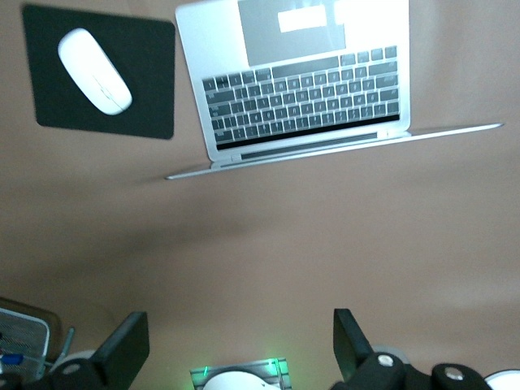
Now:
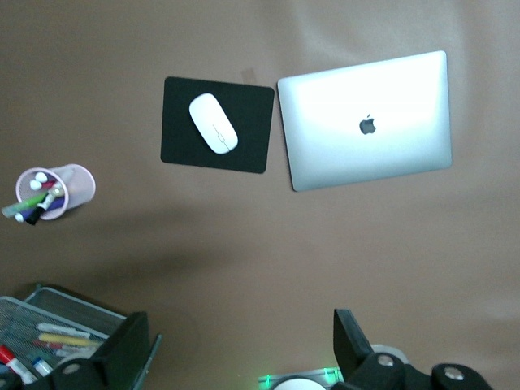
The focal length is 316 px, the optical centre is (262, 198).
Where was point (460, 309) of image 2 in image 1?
[415, 296]
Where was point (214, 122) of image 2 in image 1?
[93, 71]
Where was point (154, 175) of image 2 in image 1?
[32, 144]
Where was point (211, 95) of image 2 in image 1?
[86, 32]
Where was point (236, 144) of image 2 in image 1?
[129, 101]
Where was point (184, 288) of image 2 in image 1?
[93, 278]
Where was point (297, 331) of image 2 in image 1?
[229, 322]
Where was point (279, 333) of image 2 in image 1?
[209, 324]
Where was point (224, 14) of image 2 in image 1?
out of view
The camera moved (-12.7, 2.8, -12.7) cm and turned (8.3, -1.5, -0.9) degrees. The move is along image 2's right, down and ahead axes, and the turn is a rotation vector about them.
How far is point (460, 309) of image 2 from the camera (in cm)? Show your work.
In image 1: (415, 296)
Lens distortion: small
With the camera's turn undone = (415, 296) rotated by (-8.3, 1.5, 0.9) degrees = (433, 353)
Disparity in y = 353 - 309 = 44 px
Pixels from centre = 353 - 198 = 155 px
Depth = (focal length * move down - pixels from centre * move ahead) / disparity = (316 * 2.8 - 155 * (-12.7)) / 44 = (884.8 - (-1968.5)) / 44 = 2853.3 / 44 = 64.8 cm
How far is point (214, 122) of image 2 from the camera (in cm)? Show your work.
In image 1: (93, 71)
Lens distortion: small
With the camera's turn undone = (93, 71) rotated by (-8.3, 1.5, 0.9) degrees = (112, 120)
Disparity in x = 112 - 214 = -102 px
Pixels from centre = 112 - 262 = -150 px
Depth = (focal length * move right - pixels from centre * move ahead) / disparity = (316 * (-12.7) - (-150) * (-12.7)) / (-102) = (-4013.2 - 1905) / (-102) = -5918.2 / (-102) = 58.0 cm
